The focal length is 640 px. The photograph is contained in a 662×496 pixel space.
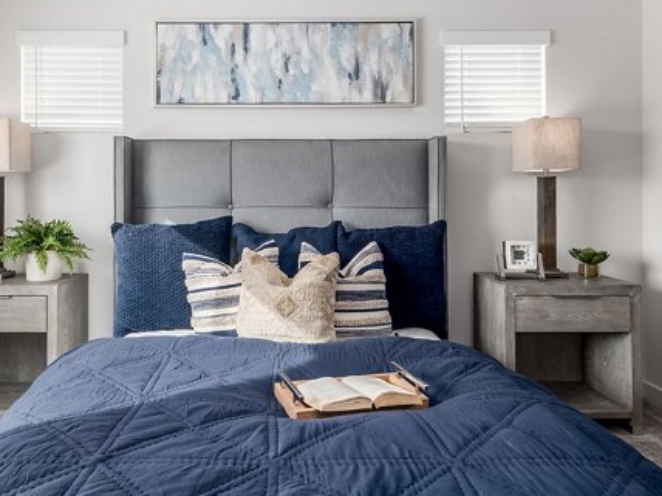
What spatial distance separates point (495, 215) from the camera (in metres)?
3.57

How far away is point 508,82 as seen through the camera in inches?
141

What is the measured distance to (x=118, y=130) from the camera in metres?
3.44

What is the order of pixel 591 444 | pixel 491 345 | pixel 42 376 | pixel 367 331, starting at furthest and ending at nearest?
pixel 491 345
pixel 367 331
pixel 42 376
pixel 591 444

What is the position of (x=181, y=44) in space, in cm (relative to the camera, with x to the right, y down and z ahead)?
(-81, -110, 342)

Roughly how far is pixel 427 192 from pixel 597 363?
4.11 feet

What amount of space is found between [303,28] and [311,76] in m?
0.26

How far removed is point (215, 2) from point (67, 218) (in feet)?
4.69

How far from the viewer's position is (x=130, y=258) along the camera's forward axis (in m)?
2.88

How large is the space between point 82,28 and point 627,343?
3202 mm

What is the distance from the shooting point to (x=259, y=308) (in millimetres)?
2445

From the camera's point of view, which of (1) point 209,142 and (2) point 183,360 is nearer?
(2) point 183,360

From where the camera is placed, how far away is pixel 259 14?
345 centimetres

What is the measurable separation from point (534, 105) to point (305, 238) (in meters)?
1.57

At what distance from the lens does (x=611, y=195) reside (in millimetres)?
3612

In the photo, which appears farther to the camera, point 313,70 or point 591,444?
point 313,70

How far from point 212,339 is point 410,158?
166cm

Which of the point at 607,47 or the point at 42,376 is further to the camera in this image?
the point at 607,47

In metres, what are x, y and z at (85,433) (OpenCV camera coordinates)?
(-0.48, 0.36, 1.23)

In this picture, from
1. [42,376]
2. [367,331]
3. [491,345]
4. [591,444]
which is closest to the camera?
[591,444]

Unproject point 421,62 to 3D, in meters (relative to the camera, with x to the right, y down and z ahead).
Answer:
(0.49, -1.01, 3.53)

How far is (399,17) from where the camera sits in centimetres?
350

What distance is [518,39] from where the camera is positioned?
3.54 meters
